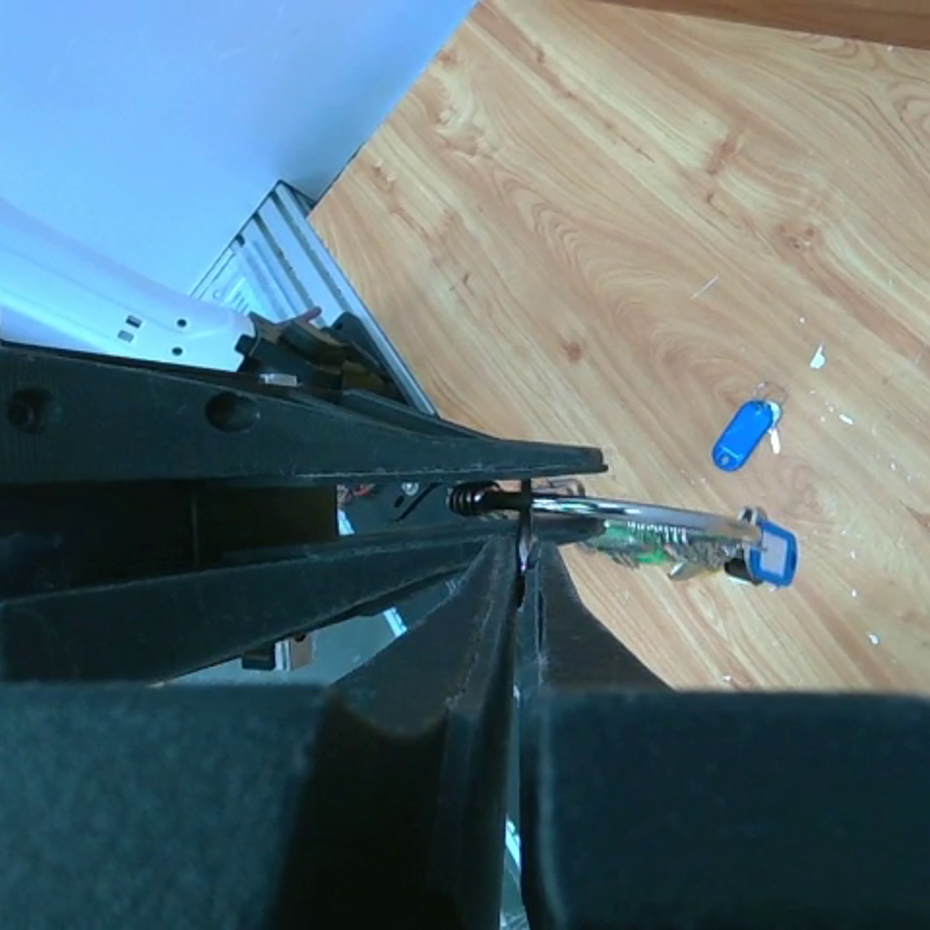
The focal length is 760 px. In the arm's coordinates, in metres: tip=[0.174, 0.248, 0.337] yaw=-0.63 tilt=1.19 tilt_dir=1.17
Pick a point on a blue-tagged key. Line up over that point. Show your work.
Blue-tagged key: at (758, 415)
Where the gripper would land: (827, 628)
Offset right in the image ≈ -0.029 m
Offset up in the image ≈ 0.128 m
Image right, in the arm's axes = (cos(yaw), sin(yaw)) = (cos(-0.63), sin(-0.63)) = (0.808, -0.589)
Image up, in the arm's axes = (-sin(yaw), cos(yaw)) = (0.589, 0.808)
Move = offset right × image right + offset up × image up = -0.029 × (0.808, -0.589) + 0.128 × (0.589, 0.808) = (0.052, 0.121) m
New position = tip + move = (0.174, 0.248) + (0.052, 0.121) = (0.226, 0.369) m
Length of the move = √(0.052² + 0.121²) = 0.132 m
Lined up to begin with (within 0.02 m)? 0.132 ≥ 0.02, so no
